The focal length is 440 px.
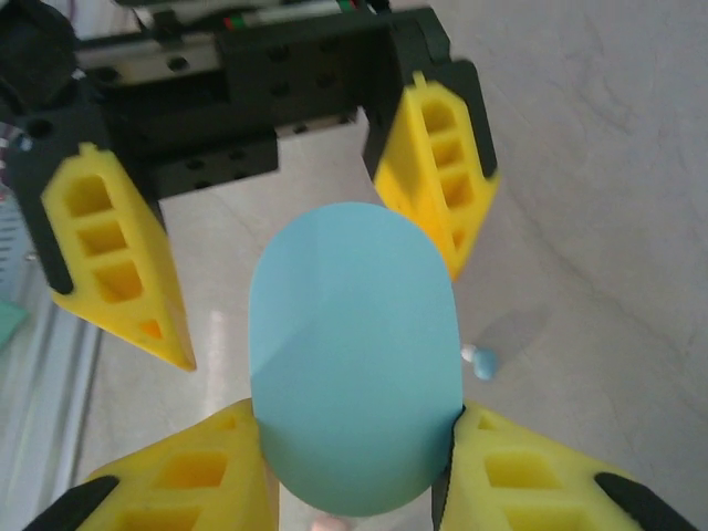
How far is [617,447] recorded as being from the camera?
0.281 meters

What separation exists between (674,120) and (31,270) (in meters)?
0.593

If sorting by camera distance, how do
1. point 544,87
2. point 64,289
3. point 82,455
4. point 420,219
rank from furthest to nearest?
point 544,87 > point 82,455 > point 420,219 > point 64,289

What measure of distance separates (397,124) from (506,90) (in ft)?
1.109

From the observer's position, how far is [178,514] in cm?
5.7

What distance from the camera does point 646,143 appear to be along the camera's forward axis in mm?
377

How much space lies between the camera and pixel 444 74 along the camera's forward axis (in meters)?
0.132

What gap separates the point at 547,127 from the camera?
1.299 feet

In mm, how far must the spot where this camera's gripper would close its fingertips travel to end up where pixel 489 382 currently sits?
241

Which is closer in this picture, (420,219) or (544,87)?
(420,219)

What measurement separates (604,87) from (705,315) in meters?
0.228

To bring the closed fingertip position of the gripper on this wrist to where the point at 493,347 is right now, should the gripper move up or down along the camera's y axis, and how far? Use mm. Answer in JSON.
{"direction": "down", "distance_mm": 24}

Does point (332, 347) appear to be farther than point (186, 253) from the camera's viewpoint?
No

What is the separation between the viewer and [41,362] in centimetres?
35.2

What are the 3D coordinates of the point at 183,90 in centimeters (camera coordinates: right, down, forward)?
(-5.3, -5.7, 13.8)

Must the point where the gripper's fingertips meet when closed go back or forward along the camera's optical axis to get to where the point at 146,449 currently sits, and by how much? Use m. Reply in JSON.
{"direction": "back", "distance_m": 0.022}

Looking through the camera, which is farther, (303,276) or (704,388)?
(704,388)

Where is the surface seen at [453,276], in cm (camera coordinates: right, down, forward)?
(3.4, 0.3, 14.0)

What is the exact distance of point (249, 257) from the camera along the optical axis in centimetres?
37.3

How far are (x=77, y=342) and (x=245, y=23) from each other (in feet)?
1.078

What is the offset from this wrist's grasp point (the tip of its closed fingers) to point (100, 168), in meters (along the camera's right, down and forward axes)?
(-0.067, -0.061, 0.020)

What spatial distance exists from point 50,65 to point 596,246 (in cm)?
35.9

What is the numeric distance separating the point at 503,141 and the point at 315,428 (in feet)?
1.238

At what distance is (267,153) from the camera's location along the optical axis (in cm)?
16.8

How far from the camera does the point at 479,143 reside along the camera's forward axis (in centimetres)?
13.3

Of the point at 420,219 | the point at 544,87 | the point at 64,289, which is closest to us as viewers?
the point at 64,289

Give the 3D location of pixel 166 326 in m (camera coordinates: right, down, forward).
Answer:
(-0.050, 0.016, 0.118)
